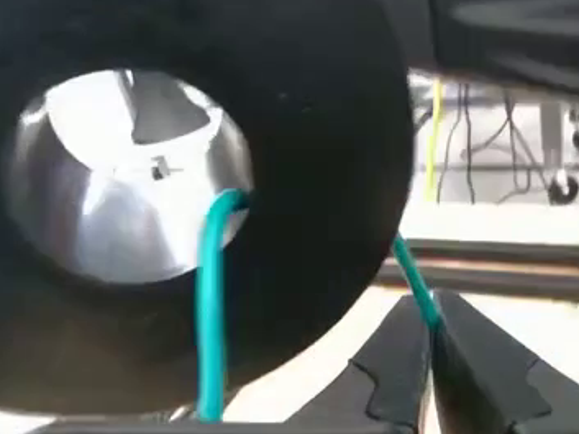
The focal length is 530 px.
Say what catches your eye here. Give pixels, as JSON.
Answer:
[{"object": "long thin teal-green wire", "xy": [419, 290]}]

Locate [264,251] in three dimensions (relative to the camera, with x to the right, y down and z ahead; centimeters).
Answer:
(-0.3, 0.4, 6.5)

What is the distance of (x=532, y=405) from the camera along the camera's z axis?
0.057 meters

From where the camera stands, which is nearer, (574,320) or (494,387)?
(494,387)

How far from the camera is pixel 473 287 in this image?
1.649 feet

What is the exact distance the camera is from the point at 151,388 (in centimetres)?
6.8

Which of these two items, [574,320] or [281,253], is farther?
[574,320]

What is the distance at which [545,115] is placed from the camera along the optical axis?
6.309ft

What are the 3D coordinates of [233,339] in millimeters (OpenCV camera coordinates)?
(-7, 15, 69)

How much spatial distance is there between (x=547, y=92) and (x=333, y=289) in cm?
4.8

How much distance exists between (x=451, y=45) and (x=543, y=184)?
2.342 m

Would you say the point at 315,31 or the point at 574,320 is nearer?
the point at 315,31

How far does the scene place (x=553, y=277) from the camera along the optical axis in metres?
0.469

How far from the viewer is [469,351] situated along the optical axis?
0.243 feet

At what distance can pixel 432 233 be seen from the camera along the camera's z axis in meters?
0.631

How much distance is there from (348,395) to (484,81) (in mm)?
53

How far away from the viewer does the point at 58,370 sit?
66 mm
